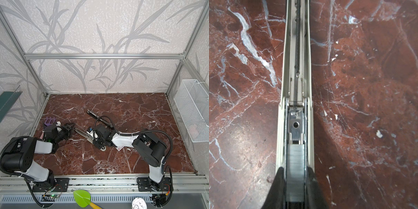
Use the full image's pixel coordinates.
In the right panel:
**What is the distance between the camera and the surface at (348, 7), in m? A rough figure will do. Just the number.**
0.15

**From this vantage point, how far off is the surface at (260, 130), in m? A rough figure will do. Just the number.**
0.12

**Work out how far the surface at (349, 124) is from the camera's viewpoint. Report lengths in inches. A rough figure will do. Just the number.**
5

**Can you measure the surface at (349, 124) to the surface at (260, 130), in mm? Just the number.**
92

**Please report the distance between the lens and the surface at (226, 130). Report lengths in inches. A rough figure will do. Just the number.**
4

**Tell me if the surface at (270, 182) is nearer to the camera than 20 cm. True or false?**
True

